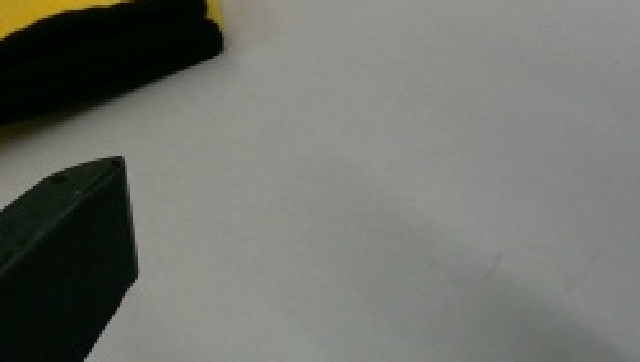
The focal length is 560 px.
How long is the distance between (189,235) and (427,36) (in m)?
0.11

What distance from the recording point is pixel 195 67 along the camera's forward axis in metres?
0.22

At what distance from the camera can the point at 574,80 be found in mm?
176

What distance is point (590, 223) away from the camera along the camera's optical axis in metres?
0.15

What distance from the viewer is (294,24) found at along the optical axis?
223 mm

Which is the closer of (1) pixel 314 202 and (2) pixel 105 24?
(1) pixel 314 202

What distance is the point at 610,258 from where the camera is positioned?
0.14 meters

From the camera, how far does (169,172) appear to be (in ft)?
0.64

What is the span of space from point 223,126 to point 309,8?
0.07 meters

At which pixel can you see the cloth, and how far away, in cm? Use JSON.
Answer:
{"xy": [6, 11], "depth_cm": 25.5}

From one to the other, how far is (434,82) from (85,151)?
13.1 centimetres

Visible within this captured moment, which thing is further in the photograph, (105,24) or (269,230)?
(105,24)

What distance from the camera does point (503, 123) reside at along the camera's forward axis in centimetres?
17.4

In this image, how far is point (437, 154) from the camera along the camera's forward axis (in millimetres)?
173

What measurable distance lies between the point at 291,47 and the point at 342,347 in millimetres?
119

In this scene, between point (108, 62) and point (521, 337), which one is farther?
point (108, 62)

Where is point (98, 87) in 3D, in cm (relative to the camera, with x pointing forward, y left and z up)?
(21.9, 8.7, 3.7)

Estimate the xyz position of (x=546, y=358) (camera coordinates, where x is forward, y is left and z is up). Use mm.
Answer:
(134, -55, -43)
